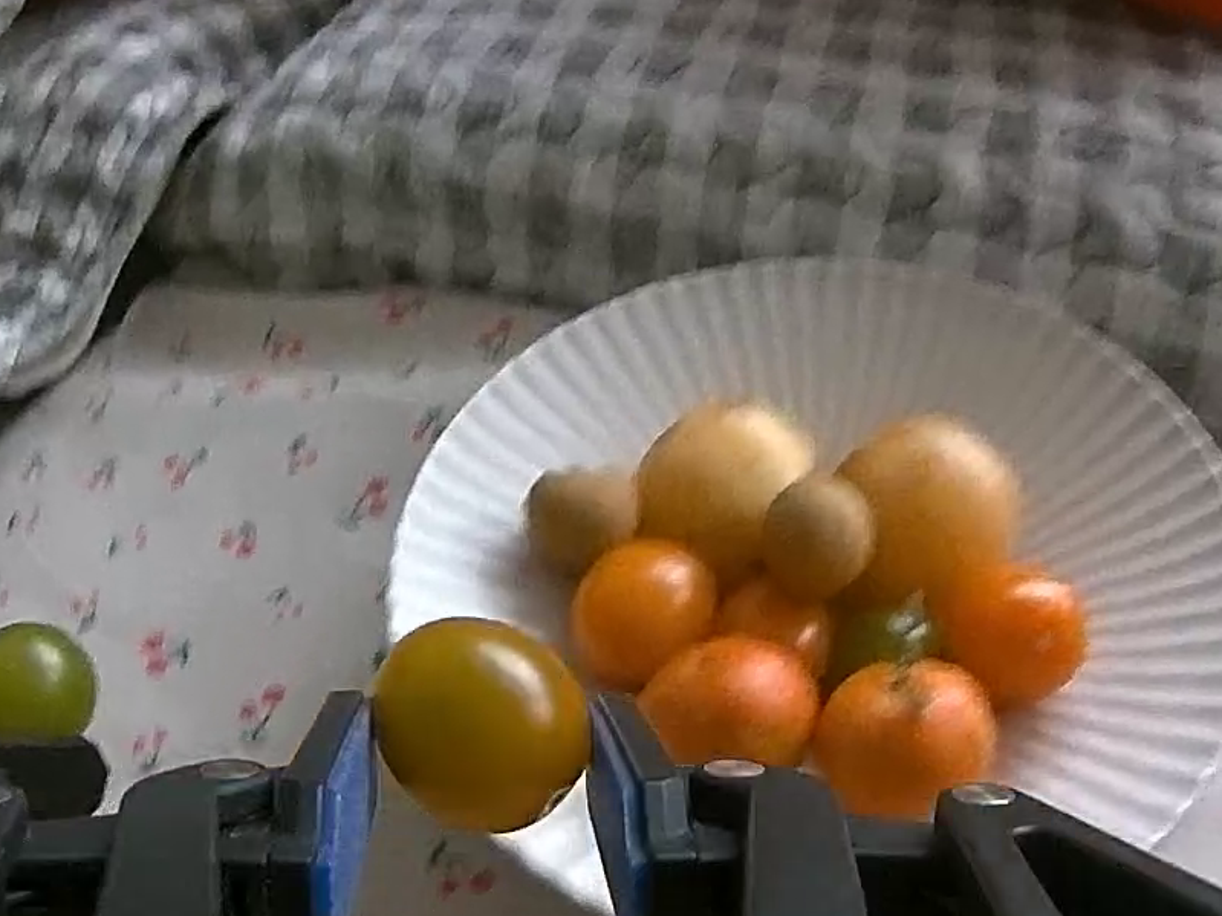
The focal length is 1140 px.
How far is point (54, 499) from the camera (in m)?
0.38
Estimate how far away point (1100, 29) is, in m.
0.36
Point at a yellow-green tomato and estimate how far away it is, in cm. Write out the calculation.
Pixel: (481, 721)
Edge pixels: (401, 642), (561, 802)
Size in pixels = √((561 - 401)² + (802 - 642)²) = 226 px
Physical size ≈ 2.8 cm
Distance = focal length · physical size / size in pixels = 1140 · 2.8 / 226 = 14.1 cm
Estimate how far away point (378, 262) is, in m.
0.42
